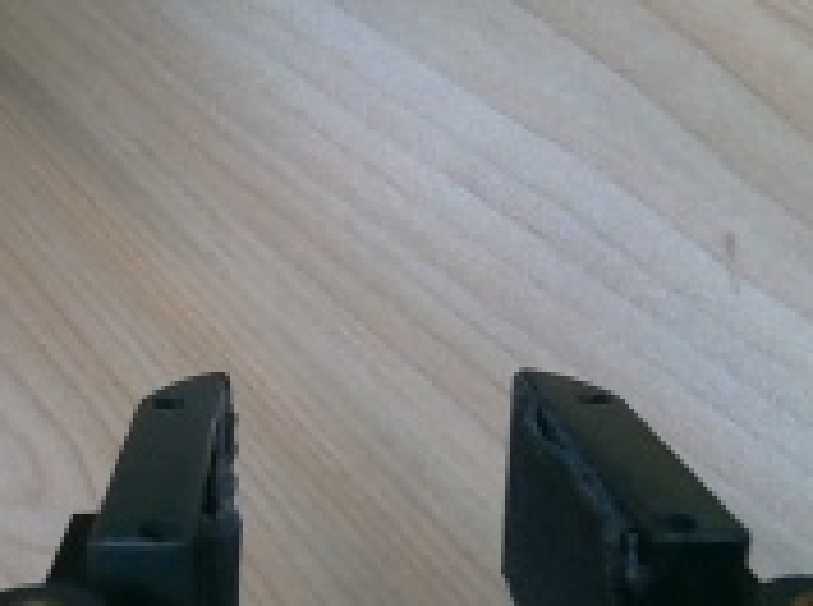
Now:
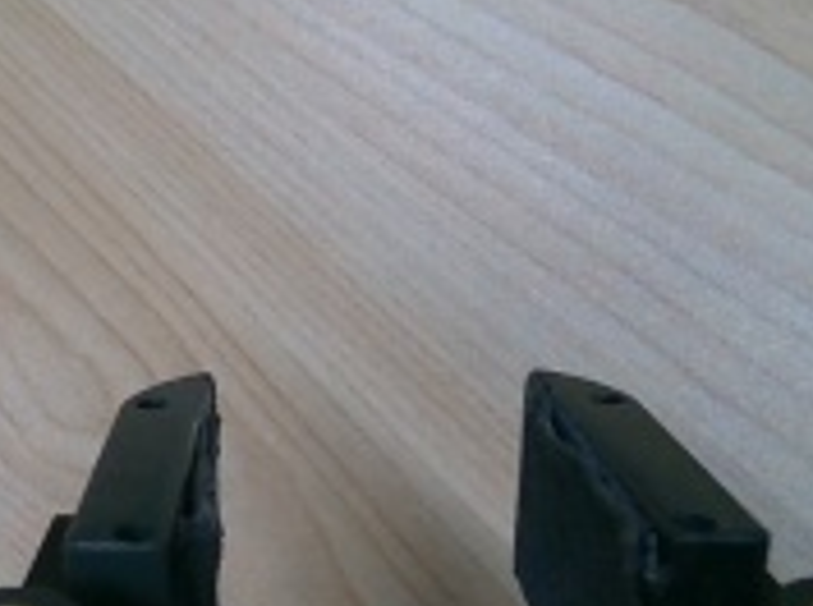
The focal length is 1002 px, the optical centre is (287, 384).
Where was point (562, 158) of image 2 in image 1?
[450, 281]
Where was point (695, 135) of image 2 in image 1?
[566, 267]
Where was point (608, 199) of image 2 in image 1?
[488, 320]
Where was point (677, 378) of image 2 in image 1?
hidden
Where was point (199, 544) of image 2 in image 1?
on the gripper
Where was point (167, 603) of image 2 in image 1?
on the gripper
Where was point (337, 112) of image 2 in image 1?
[257, 226]
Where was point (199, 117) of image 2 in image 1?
[135, 222]
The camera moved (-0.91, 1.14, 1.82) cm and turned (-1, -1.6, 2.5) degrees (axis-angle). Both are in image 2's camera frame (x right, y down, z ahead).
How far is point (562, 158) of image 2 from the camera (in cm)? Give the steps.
In image 1: (450, 281)
Lens distortion: small
Without the rotation = (450, 281) rotated by (1, 1.6, -2.5) degrees = (474, 255)
Shift in y = 255 - 158 = 97 px
Pixels from centre = 255 - 384 = -129 px
Depth = (focal length * move down - pixels from centre * move ahead) / shift = (1002 * 1.14 - (-129) * 1.82) / 97 = (1142.28 - (-234.78)) / 97 = 1377.06 / 97 = 14.2 cm
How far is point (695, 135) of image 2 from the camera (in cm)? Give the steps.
In image 1: (566, 267)
Lens distortion: small
Without the rotation = (566, 267) rotated by (1, 1.6, -2.5) degrees = (591, 235)
Shift in x = 591 - 695 = -104 px
Pixels from centre = 591 - 287 = 304 px
Depth = (focal length * move right - pixels from centre * move ahead) / shift = (1002 * (-0.91) - 304 * 1.82) / (-104) = (-911.82 - 553.28) / (-104) = -1465.1 / (-104) = 14.1 cm
